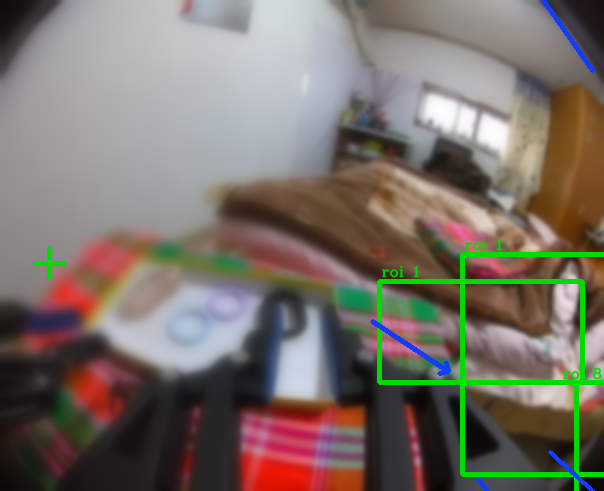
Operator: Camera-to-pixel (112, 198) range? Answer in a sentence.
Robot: It's roughly 68.0 centimetres from the lens.
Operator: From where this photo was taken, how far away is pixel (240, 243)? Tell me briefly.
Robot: Approximately 49.9 centimetres.
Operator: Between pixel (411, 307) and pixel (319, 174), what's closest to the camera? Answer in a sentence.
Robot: That would be pixel (411, 307).
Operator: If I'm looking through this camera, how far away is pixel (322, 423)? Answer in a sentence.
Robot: I'd estimate 17.1 centimetres.
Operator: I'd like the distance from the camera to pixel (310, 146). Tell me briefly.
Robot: Approximately 178.9 centimetres.
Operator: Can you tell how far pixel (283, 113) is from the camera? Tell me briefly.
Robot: Depth: 133.2 centimetres.
